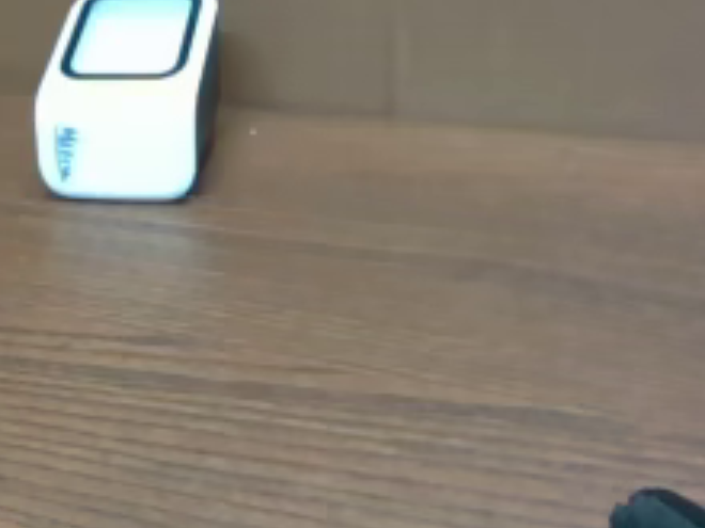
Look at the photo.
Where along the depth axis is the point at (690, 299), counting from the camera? That's 0.482 m.
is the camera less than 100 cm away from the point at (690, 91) yes
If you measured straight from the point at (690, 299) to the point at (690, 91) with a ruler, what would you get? Straight line: 0.165 m.
